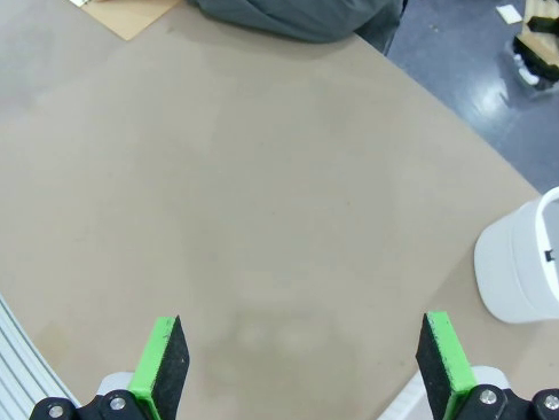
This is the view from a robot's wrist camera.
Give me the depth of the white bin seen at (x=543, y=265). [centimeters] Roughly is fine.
33 cm
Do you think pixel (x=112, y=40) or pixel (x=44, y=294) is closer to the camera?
pixel (x=44, y=294)
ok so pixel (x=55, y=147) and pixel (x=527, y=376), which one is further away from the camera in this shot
pixel (x=55, y=147)
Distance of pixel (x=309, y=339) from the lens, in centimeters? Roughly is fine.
44 cm
